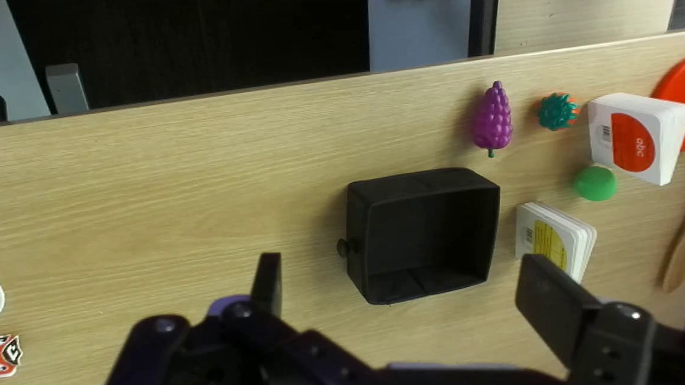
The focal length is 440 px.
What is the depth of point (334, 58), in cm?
126.8
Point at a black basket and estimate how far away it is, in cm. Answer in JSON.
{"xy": [415, 247], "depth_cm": 58.3}
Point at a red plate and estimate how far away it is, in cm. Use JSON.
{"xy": [679, 88], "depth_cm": 59.4}
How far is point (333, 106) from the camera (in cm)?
48.6
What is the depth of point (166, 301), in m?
0.53
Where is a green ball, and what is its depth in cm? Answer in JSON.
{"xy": [595, 185], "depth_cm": 58.9}
